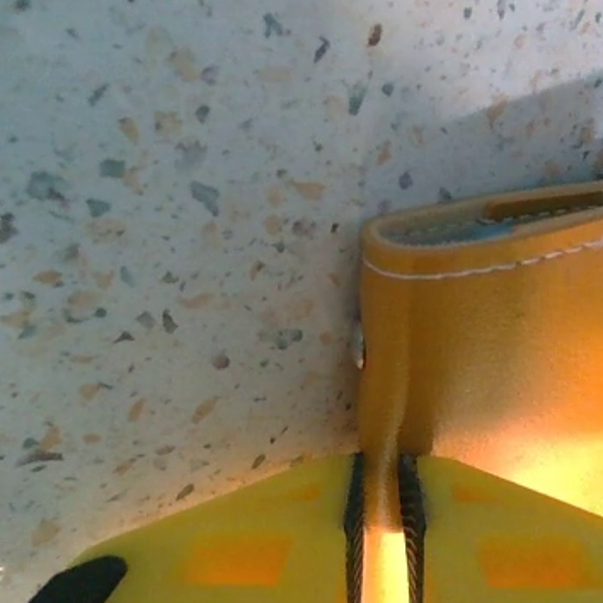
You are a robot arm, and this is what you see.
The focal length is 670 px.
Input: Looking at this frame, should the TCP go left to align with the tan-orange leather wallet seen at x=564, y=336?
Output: no
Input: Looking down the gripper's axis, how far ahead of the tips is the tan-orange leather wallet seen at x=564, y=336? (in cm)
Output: about 0.5 centimeters
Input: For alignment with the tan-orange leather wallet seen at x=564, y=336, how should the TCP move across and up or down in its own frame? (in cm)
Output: right: 2.3 centimeters / up: 2.3 centimeters
